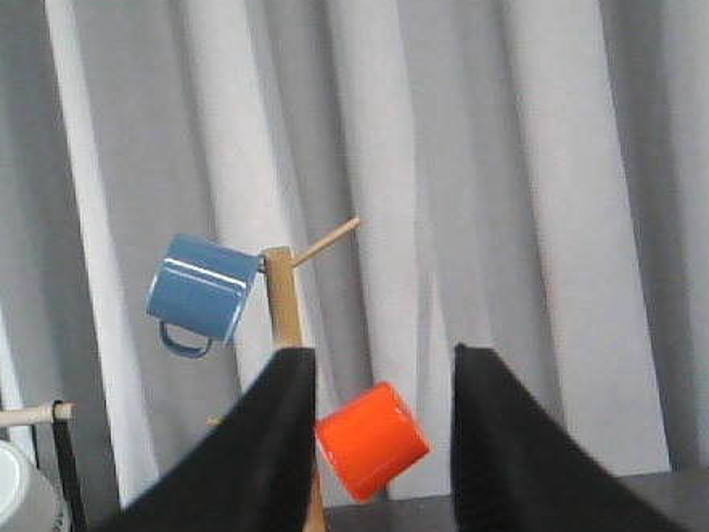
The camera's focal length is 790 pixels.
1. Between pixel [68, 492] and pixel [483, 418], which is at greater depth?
pixel [68, 492]
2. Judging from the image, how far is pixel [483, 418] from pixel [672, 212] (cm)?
72.6 cm
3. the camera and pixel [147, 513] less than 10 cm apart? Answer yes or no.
yes
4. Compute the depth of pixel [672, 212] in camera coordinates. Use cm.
75.1 cm
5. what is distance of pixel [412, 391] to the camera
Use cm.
80.2 cm
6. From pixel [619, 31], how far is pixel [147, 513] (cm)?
74.7 cm
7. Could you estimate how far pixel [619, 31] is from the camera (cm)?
72.9 cm
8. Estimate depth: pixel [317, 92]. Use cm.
76.8 cm
